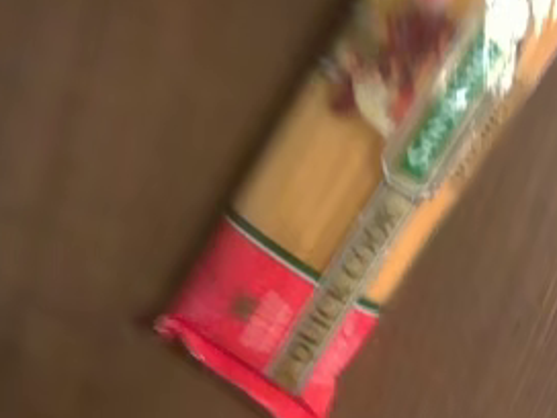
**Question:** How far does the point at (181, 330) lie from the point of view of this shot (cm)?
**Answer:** ~30.5 cm

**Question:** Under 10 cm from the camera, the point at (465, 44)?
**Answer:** No

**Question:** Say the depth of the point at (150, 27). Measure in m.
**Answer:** ~0.336 m

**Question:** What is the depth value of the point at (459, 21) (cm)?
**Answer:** ~26.4 cm

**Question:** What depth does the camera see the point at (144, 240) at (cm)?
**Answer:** ~34.0 cm

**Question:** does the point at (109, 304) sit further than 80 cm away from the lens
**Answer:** No

